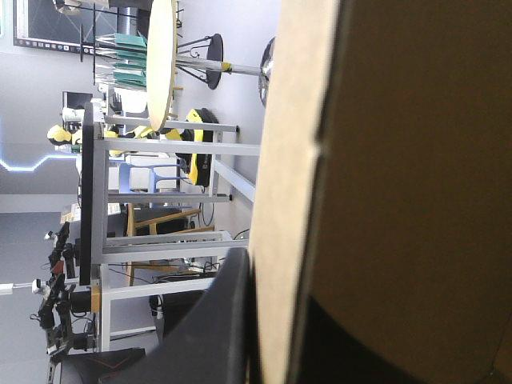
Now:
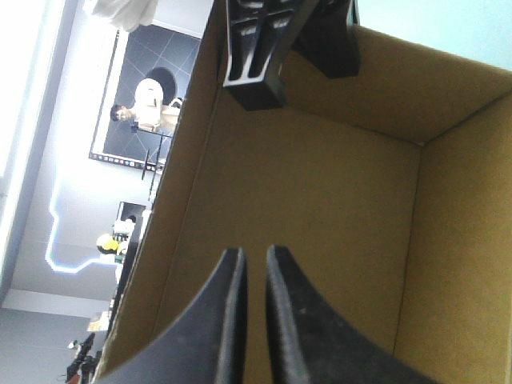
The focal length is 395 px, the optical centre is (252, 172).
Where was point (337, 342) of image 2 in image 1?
on the gripper
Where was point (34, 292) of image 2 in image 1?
out of view
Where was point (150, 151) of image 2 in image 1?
[83, 31]
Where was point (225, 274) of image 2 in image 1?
on the gripper
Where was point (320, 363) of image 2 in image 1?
on the gripper
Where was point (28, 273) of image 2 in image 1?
out of view
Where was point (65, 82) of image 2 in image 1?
out of view
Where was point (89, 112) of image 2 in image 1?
out of view
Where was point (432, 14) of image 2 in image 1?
out of view
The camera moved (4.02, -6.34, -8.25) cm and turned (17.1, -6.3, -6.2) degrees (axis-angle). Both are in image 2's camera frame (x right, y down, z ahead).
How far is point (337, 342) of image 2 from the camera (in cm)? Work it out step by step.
In image 1: it moves with the camera, so can't triangulate
Depth by eye ≈ 7.0 cm
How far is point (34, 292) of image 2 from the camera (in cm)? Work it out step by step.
In image 1: out of view, so can't triangulate
Depth by eye ≈ 425.8 cm
